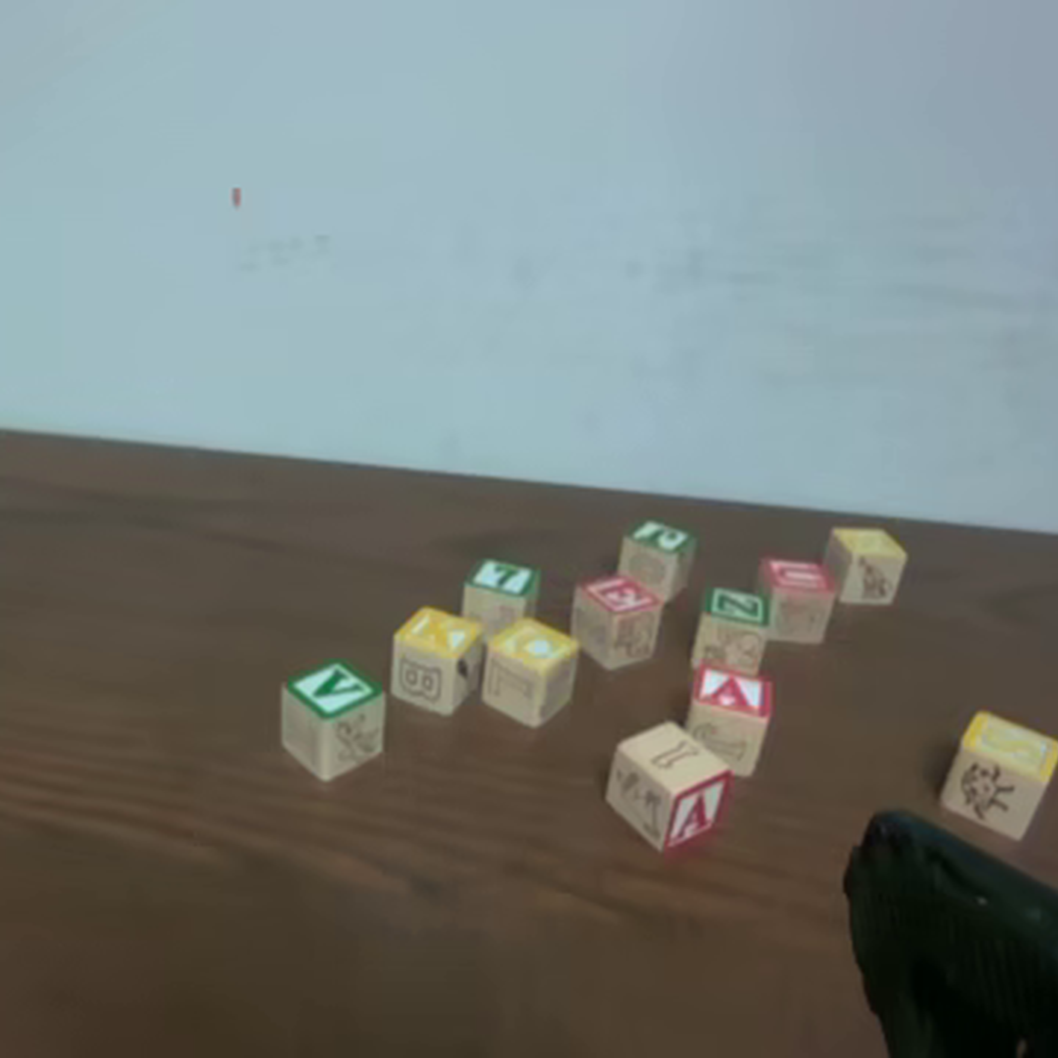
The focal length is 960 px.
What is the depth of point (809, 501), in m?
0.61
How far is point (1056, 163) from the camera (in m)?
0.51
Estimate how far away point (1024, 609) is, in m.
0.51
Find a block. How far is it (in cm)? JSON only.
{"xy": [1006, 762], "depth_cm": 35.1}
